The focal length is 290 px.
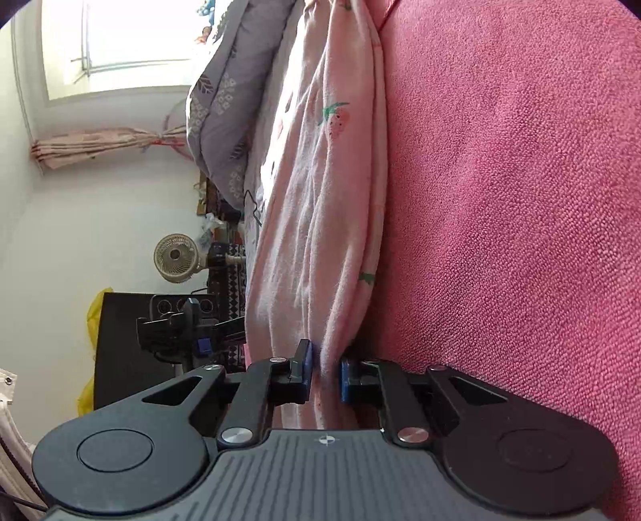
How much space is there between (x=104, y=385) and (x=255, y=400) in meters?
1.705

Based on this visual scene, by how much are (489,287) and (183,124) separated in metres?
2.748

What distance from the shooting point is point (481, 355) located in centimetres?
8.1

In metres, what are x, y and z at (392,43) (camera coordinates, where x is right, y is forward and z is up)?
(0.040, 0.138, 0.141)

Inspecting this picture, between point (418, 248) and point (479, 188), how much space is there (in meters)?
0.039

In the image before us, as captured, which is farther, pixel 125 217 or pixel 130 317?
pixel 125 217

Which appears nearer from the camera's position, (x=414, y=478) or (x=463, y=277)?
(x=414, y=478)

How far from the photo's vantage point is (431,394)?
0.080 m

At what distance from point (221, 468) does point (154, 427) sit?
0.022 m

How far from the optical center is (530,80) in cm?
6.1

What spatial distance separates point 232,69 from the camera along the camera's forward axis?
24.92 inches

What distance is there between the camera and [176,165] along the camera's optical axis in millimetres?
2325

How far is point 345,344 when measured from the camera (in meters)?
0.118

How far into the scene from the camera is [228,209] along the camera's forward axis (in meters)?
1.844

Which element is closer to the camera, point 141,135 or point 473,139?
point 473,139

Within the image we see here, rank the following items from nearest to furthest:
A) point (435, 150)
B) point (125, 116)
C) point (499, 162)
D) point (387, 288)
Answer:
point (499, 162) → point (435, 150) → point (387, 288) → point (125, 116)

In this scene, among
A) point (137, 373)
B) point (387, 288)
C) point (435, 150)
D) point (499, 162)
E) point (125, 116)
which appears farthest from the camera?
point (125, 116)

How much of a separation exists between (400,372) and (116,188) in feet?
9.084

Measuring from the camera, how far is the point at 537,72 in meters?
0.057

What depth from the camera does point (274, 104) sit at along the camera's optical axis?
568 mm

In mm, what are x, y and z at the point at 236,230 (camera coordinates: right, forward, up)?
(-599, 1906, 299)

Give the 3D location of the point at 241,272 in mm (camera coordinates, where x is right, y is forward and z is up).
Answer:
(-500, 1708, 20)

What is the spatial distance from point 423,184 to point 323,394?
0.317ft
